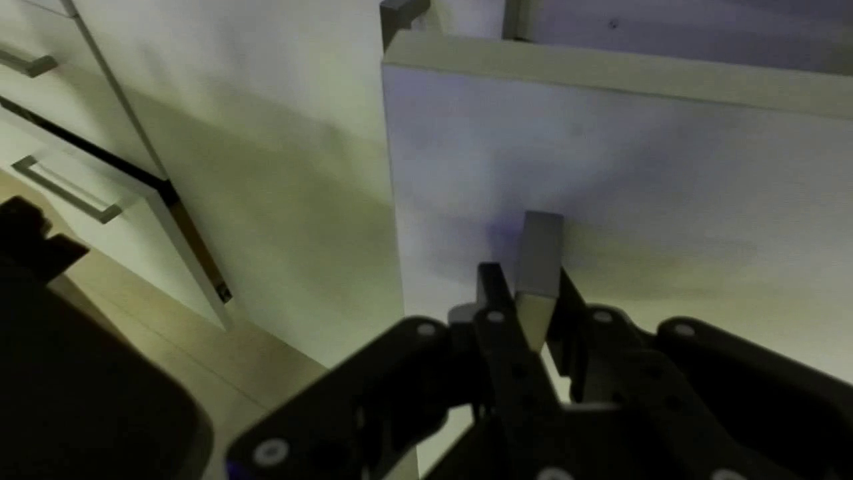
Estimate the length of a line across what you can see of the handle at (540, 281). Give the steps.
True size ≈ 1.2 cm
Edges: (516, 280), (559, 283)
Size in the image = sqrt((559 - 516)^2 + (283 - 280)^2) = 43 px
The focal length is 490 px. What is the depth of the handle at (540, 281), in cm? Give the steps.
Depth = focal length * true size / size in the image = 490 * 1.2 / 43 = 13.7 cm
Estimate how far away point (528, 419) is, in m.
0.083
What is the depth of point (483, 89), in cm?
13.9
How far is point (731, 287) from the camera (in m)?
0.160
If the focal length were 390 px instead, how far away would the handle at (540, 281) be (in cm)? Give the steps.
Depth = focal length * true size / size in the image = 390 * 1.2 / 43 = 10.9 cm
